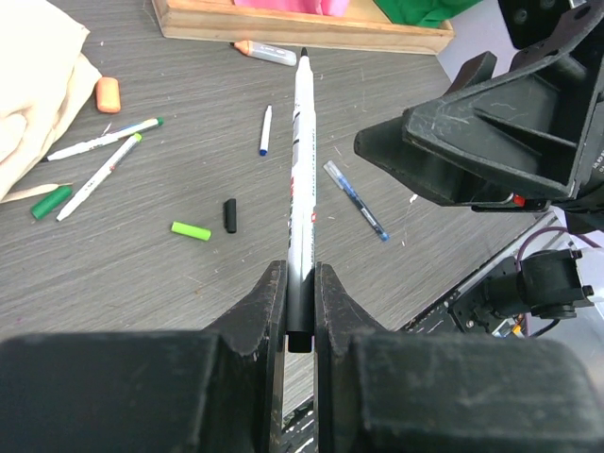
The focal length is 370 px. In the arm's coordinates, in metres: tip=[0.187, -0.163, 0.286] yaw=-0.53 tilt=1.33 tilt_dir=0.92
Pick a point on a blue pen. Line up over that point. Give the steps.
Blue pen: pixel (330, 167)
Spot straight below the gripper: (296, 270)
Error right in the picture ~ 0.174 m
Error up in the picture ~ 0.254 m
Picture right, in the arm's axes = (cos(yaw), sin(yaw)) = (cos(-0.53), sin(-0.53)) = (0.863, -0.506)
Picture up, in the arm's axes = (-sin(yaw), cos(yaw)) = (0.506, 0.863)
Move = error right * picture right + error up * picture up = 0.174 * (0.863, -0.506) + 0.254 * (0.506, 0.863) = (0.279, 0.131) m
New position = tip + move = (0.187, -0.163) + (0.279, 0.131) = (0.466, -0.032) m
Length of the move = sqrt(0.279**2 + 0.131**2) = 0.308 m
Lined up before the move (within 0.02 m)? 0.308 >= 0.02, so no
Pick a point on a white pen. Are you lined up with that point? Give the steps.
White pen: pixel (106, 170)
Spot straight below the gripper: (296, 270)
Error right in the picture ~ -0.105 m
Error up in the picture ~ 0.170 m
Picture right, in the arm's axes = (cos(yaw), sin(yaw)) = (cos(-0.53), sin(-0.53)) = (0.863, -0.506)
Picture up, in the arm's axes = (-sin(yaw), cos(yaw)) = (0.506, 0.863)
Move = error right * picture right + error up * picture up = -0.105 * (0.863, -0.506) + 0.170 * (0.506, 0.863) = (-0.005, 0.200) m
New position = tip + move = (0.187, -0.163) + (-0.005, 0.200) = (0.182, 0.037) m
Length of the move = sqrt((-0.005)**2 + 0.200**2) = 0.200 m
Lined up (within 0.02 m)? 0.200 >= 0.02, so no
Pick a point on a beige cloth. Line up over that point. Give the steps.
Beige cloth: pixel (47, 75)
Spot straight below the gripper: (296, 270)
Error right in the picture ~ -0.172 m
Error up in the picture ~ 0.239 m
Picture right, in the arm's axes = (cos(yaw), sin(yaw)) = (cos(-0.53), sin(-0.53)) = (0.863, -0.506)
Picture up, in the arm's axes = (-sin(yaw), cos(yaw)) = (0.506, 0.863)
Move = error right * picture right + error up * picture up = -0.172 * (0.863, -0.506) + 0.239 * (0.506, 0.863) = (-0.028, 0.293) m
New position = tip + move = (0.187, -0.163) + (-0.028, 0.293) = (0.159, 0.130) m
Length of the move = sqrt((-0.028)**2 + 0.293**2) = 0.294 m
Lined up before the move (within 0.02 m)? 0.294 >= 0.02, so no
